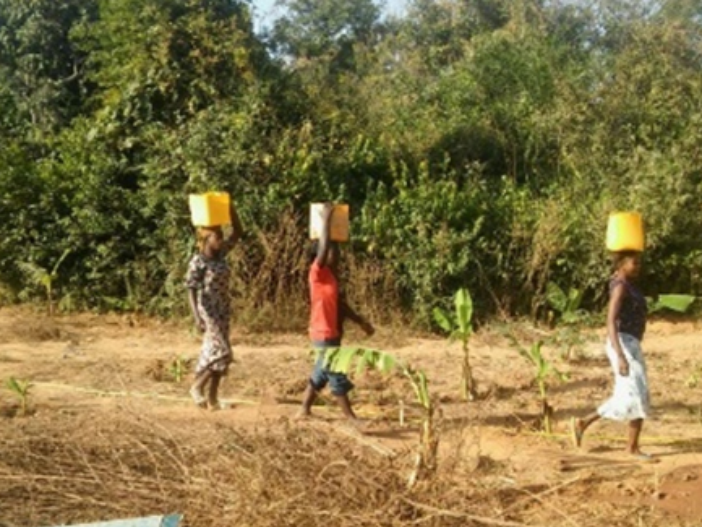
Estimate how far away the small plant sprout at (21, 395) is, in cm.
758.6
